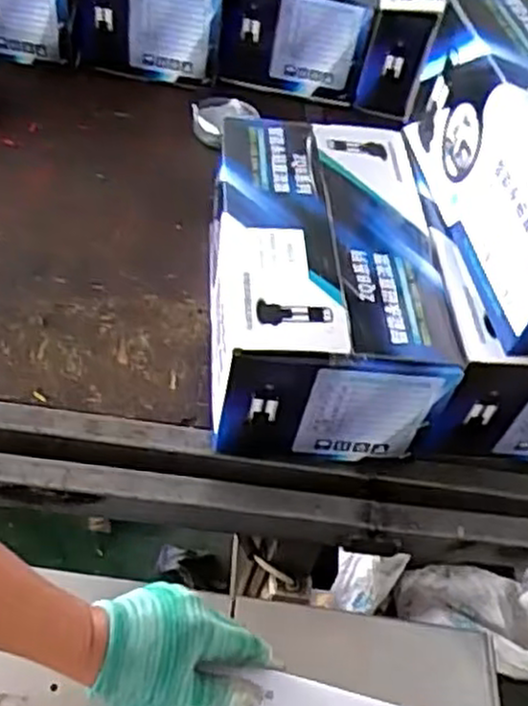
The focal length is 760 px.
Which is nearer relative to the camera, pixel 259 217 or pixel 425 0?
pixel 259 217

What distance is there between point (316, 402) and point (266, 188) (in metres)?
0.280

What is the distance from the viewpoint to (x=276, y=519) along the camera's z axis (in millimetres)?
808

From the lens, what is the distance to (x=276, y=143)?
92.8 centimetres

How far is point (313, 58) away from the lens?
1.262 m

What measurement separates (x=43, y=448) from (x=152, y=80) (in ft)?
2.312

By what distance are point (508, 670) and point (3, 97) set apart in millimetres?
1270

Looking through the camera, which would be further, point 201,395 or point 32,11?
point 32,11

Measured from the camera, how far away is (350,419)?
2.595ft

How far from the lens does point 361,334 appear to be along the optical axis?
29.83 inches

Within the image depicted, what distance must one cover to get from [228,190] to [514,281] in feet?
1.075

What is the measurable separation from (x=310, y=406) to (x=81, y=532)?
0.939 meters

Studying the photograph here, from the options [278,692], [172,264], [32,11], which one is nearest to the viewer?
[278,692]

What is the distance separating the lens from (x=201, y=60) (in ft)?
4.116

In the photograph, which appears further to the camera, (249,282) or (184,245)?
(184,245)

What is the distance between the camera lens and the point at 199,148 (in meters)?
1.196

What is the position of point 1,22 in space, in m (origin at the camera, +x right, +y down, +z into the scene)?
(-0.398, -0.497, 1.178)

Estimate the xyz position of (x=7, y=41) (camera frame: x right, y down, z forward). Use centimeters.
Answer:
(-39.9, -48.0, 120.6)

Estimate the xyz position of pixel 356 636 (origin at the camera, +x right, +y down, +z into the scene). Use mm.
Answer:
(100, 304, 801)

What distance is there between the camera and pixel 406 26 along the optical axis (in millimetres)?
1247

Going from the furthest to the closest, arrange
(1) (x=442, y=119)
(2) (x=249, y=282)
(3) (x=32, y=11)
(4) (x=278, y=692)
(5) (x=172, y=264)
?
1. (3) (x=32, y=11)
2. (5) (x=172, y=264)
3. (1) (x=442, y=119)
4. (2) (x=249, y=282)
5. (4) (x=278, y=692)

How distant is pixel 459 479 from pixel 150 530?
813 mm

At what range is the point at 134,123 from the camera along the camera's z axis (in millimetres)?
1205
